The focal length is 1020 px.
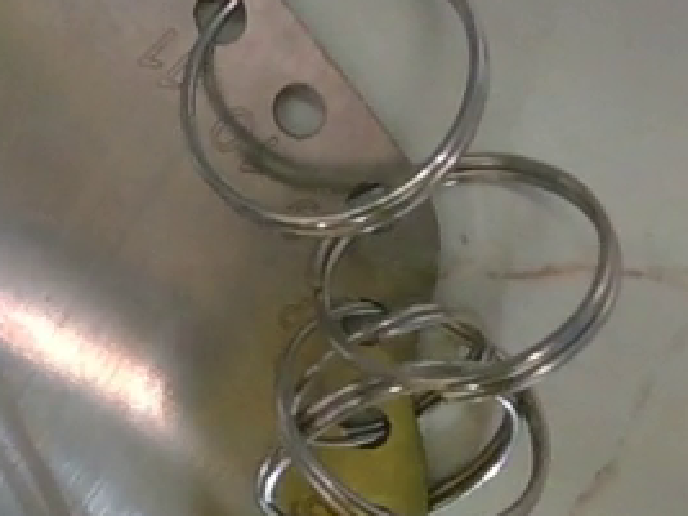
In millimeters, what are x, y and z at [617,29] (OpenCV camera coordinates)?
(21, -17, 80)

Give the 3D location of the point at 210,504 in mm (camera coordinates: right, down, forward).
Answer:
(-13, 23, 94)

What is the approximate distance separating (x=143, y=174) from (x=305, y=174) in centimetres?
1.4

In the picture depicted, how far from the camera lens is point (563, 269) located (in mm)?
85

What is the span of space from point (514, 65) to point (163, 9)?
2.8 centimetres

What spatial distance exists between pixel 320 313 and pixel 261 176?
0.013m

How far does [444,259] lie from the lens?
8.6cm

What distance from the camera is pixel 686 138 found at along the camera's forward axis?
82mm

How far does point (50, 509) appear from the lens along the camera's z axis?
0.097m

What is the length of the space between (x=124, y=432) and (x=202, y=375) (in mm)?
10

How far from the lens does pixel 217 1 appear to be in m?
0.082

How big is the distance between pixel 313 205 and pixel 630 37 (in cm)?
2.8

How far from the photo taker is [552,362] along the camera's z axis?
86mm

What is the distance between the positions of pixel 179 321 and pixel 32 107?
22 mm

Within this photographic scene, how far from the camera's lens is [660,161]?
82 millimetres

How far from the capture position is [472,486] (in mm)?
91

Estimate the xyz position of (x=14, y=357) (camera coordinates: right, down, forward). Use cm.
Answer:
(-3.1, 0.9, 9.3)

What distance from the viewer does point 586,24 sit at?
8.1cm
